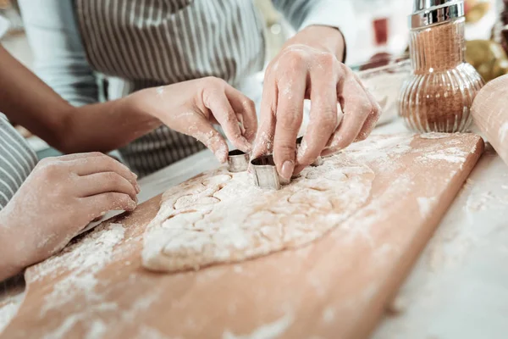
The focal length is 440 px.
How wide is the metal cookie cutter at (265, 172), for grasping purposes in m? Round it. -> 0.03
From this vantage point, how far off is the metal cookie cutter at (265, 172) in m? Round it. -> 0.52
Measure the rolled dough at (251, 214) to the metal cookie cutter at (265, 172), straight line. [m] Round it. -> 0.07
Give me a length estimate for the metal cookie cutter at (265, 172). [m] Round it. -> 0.04
